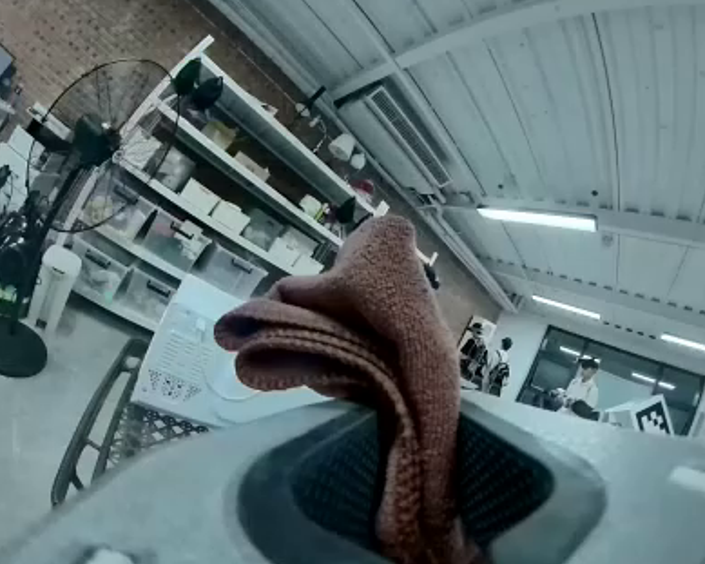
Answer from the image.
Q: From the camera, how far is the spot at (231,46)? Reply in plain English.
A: 1.97m from the camera.
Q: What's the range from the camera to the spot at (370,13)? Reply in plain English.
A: Around 1.52m.
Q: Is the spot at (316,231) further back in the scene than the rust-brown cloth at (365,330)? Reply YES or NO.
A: YES.
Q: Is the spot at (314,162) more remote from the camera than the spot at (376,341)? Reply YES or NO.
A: YES.
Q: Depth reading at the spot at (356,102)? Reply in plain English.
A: 2.26m.
